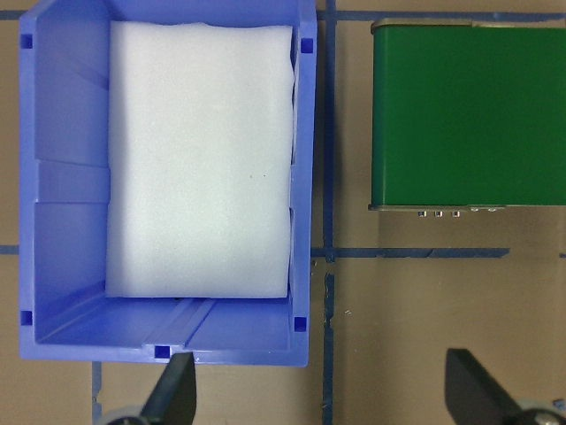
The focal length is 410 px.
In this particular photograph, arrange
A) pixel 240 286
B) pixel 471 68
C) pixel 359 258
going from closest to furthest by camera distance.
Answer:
pixel 471 68 → pixel 240 286 → pixel 359 258

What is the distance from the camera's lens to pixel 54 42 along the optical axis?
11.61 inches

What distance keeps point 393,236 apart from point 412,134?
0.377 feet

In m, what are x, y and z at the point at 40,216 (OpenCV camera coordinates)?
(-0.172, 0.003, 0.285)

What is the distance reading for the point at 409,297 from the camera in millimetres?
412

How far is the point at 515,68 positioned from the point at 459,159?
0.09 m

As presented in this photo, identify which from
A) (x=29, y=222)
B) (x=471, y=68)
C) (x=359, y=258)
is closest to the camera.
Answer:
(x=29, y=222)

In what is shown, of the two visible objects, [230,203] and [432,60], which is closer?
[432,60]

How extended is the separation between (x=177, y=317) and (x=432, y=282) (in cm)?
24.9

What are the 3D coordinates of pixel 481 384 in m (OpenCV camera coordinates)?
(0.056, 0.049, 0.116)

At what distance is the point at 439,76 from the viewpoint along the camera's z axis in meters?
0.34

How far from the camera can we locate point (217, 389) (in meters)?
0.42

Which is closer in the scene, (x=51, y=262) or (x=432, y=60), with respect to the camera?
(x=51, y=262)

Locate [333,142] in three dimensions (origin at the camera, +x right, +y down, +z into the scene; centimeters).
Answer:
(4.7, -7.0, 40.8)

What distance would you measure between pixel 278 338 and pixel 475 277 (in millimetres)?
225

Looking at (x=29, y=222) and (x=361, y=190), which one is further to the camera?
(x=361, y=190)

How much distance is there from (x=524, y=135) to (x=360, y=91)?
0.15m

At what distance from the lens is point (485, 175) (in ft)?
1.10

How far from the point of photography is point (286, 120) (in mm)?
377

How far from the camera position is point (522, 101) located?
0.34 meters

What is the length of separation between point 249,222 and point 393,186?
13.2 centimetres

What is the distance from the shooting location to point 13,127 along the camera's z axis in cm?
41.2

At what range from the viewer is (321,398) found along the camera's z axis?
41.7cm
